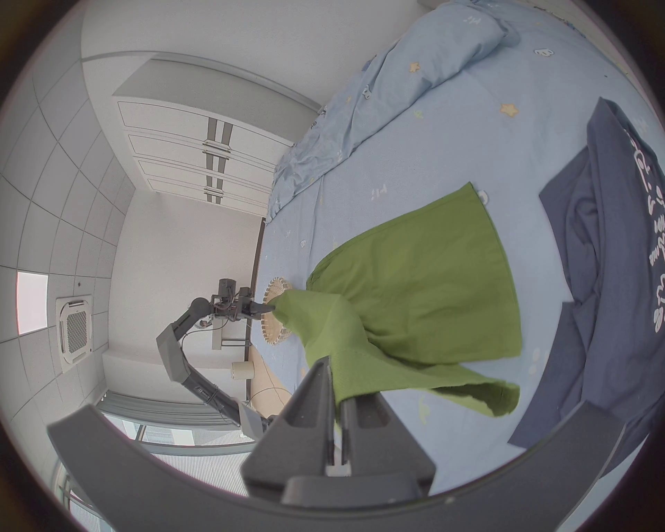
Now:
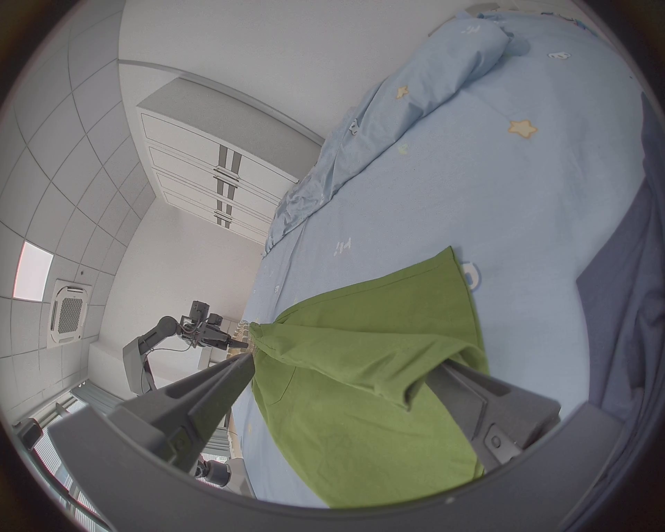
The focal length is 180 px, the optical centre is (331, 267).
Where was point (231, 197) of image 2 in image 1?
[222, 170]
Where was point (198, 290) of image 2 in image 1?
[202, 272]
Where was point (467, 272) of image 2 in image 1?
[481, 196]
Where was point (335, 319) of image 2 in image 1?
[389, 243]
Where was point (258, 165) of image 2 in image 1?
[252, 133]
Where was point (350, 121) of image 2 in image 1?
[360, 85]
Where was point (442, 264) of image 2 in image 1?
[466, 192]
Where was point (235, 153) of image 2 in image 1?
[225, 124]
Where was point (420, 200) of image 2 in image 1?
[442, 153]
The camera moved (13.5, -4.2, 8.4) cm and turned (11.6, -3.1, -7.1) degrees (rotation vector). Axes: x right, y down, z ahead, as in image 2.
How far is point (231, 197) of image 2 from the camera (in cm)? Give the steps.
Match in image 1: (222, 170)
Lens distortion: too large to triangulate
Estimated depth ≈ 159.6 cm
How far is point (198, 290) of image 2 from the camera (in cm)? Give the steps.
Match in image 1: (202, 272)
Lens distortion: too large to triangulate
Estimated depth ≈ 255.8 cm
